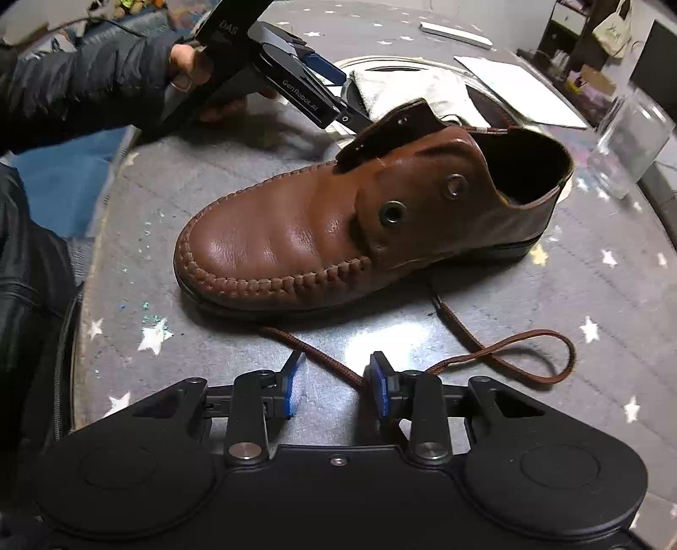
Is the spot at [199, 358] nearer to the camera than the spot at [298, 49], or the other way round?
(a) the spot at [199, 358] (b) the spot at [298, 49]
(a) the spot at [199, 358]
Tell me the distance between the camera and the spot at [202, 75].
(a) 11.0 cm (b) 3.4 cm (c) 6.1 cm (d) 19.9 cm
(d) 19.9 cm
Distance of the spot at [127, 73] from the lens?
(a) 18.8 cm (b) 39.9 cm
(a) 18.8 cm
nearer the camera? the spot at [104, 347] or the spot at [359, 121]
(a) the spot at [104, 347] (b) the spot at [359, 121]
(a) the spot at [104, 347]
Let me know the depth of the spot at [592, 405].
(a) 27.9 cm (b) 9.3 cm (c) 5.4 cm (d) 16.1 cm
(d) 16.1 cm
